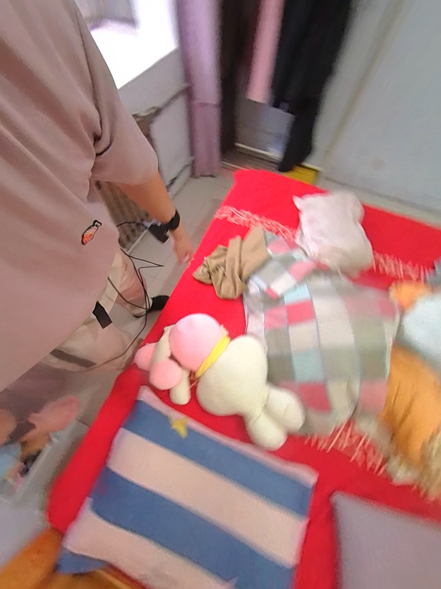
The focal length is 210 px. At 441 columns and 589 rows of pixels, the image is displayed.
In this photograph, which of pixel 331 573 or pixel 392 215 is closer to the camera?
pixel 331 573

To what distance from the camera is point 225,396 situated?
80.2cm

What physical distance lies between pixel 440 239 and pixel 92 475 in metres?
2.23

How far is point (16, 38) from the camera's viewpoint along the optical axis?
0.451 ft

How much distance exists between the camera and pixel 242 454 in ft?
2.48

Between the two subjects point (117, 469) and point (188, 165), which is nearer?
point (117, 469)

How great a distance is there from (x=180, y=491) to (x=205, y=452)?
0.12m

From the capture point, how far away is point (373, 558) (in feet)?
2.10

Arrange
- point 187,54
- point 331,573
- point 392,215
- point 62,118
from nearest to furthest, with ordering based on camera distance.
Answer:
1. point 62,118
2. point 331,573
3. point 187,54
4. point 392,215

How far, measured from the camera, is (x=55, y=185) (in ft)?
0.64

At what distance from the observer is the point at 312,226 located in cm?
124.2

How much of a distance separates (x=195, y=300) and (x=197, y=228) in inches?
40.66

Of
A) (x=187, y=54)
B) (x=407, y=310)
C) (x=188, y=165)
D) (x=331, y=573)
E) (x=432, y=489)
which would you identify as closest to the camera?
(x=331, y=573)

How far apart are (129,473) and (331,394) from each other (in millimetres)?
679

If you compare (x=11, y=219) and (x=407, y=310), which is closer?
(x=11, y=219)

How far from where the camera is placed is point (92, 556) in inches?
23.30

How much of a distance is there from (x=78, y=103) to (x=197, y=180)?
2.07 m

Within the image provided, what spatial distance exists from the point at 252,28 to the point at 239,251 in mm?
1099

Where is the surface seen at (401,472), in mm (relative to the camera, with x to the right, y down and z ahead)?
(694, 680, 796)

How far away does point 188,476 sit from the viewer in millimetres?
673

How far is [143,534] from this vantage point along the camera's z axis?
603mm

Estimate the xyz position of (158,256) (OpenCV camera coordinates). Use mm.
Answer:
(-445, -273, 1492)

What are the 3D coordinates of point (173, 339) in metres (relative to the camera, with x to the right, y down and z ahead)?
(-0.193, 0.182, 0.843)
